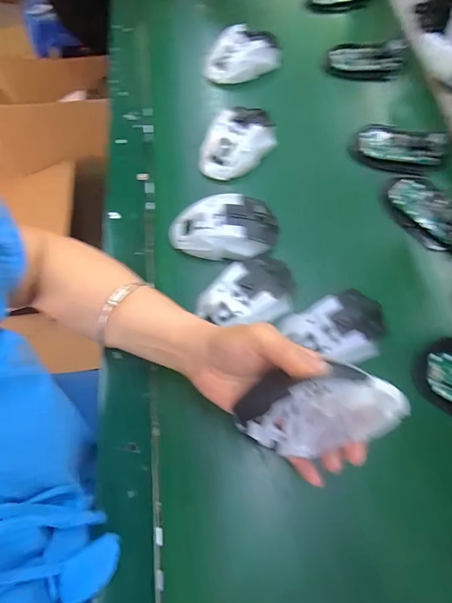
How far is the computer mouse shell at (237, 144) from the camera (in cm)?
42.1
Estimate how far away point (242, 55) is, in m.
0.46
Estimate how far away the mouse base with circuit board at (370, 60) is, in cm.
48.5
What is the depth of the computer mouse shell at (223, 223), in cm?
37.2
